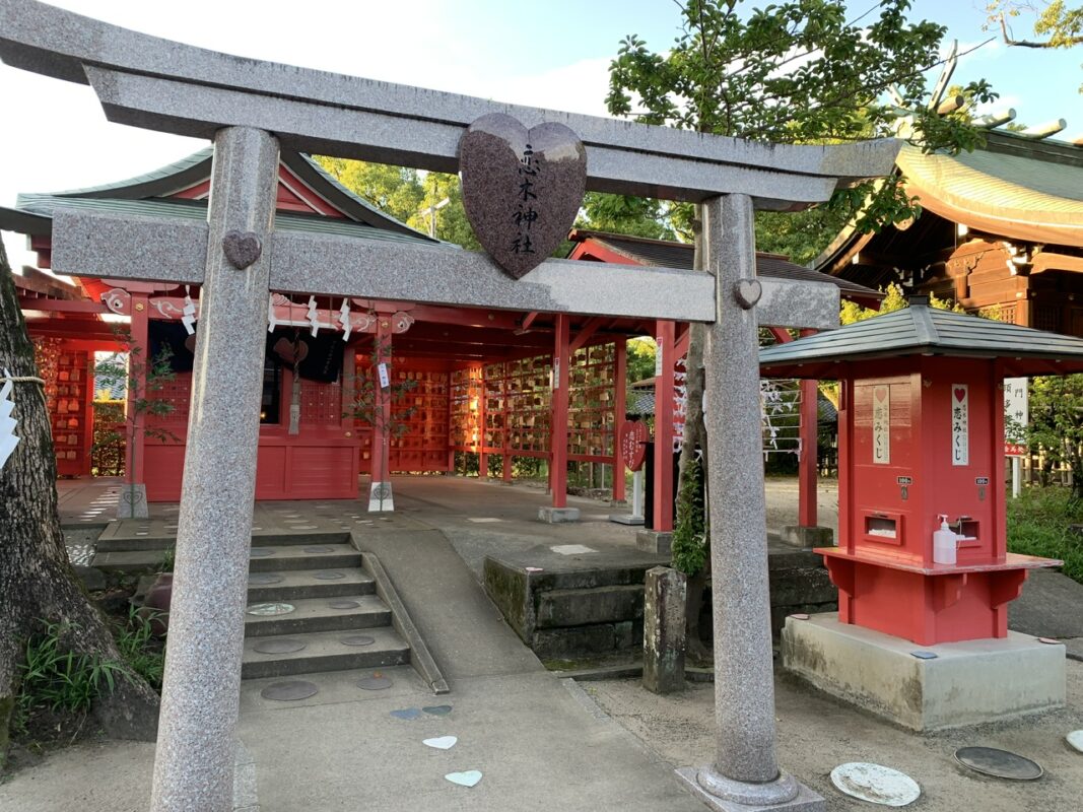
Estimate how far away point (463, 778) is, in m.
4.19
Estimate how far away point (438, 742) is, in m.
4.68
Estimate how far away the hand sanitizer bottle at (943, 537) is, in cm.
554.7
